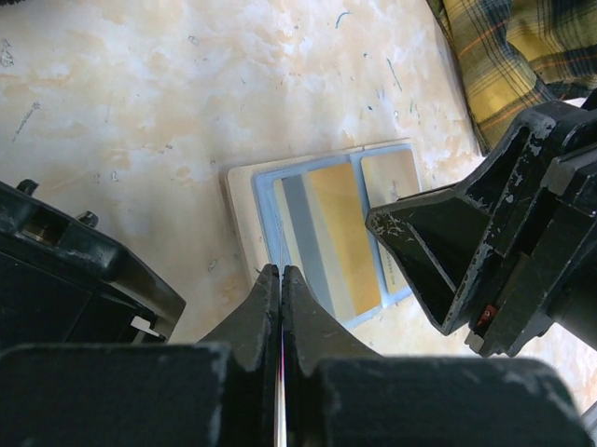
the spot at x=199, y=121 z-depth ... 0.19 metres
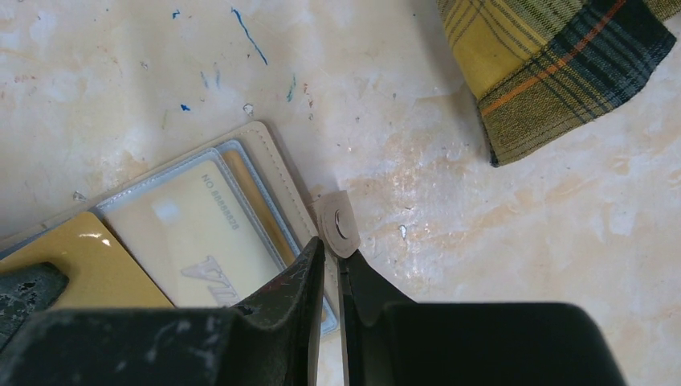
the spot at x=267, y=163 z-depth ... 0.15 metres
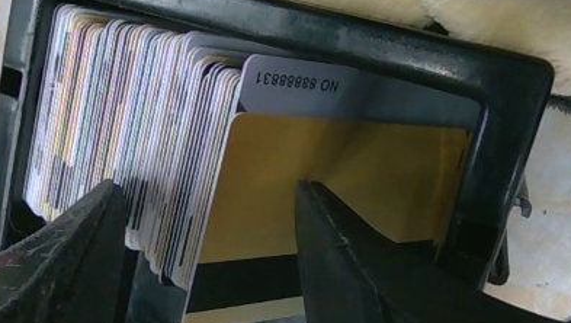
the spot at x=491, y=64 z-depth ... 0.12 metres
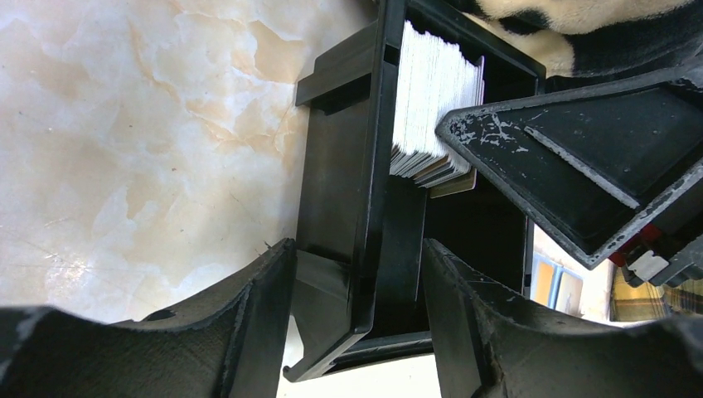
the spot at x=394, y=162 z-depth ... 0.17 metres
